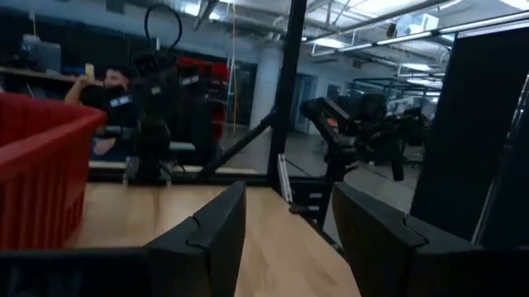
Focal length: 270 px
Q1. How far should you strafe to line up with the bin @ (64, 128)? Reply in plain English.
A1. The lateral shift required before the jaws line up with the bin @ (64, 128) is 246 millimetres to the left.

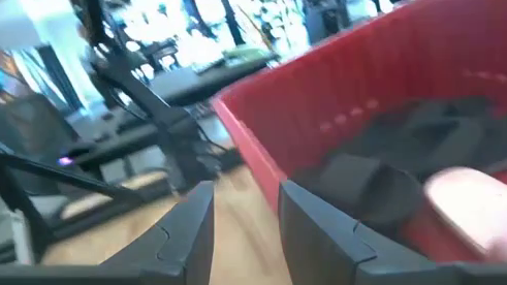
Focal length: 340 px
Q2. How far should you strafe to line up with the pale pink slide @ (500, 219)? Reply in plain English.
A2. The lateral shift required before the jaws line up with the pale pink slide @ (500, 219) is 272 millimetres to the right.

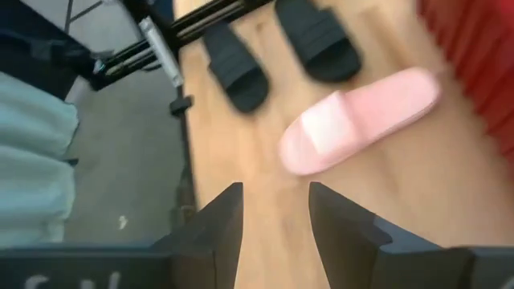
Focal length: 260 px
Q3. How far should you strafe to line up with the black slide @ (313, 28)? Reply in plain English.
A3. The lateral shift required before the jaws line up with the black slide @ (313, 28) is 91 millimetres to the right.

